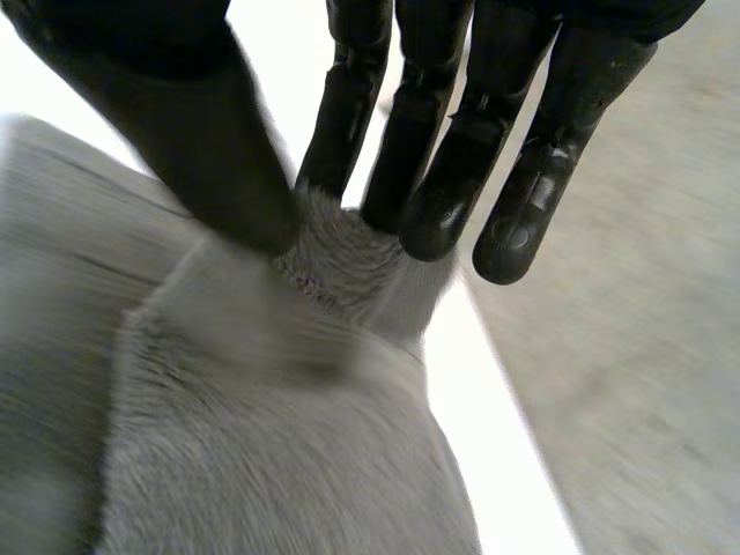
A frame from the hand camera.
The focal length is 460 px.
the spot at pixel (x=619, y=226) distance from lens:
61.0 cm
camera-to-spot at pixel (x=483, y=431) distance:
49.3 cm
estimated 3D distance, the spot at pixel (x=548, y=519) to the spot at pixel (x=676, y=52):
63.2 cm
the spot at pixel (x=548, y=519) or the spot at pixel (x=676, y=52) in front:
the spot at pixel (x=548, y=519)
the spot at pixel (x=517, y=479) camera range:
50.7 cm
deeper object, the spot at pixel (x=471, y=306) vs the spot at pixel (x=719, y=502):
the spot at pixel (x=471, y=306)
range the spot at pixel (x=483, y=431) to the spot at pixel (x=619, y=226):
33.9 cm
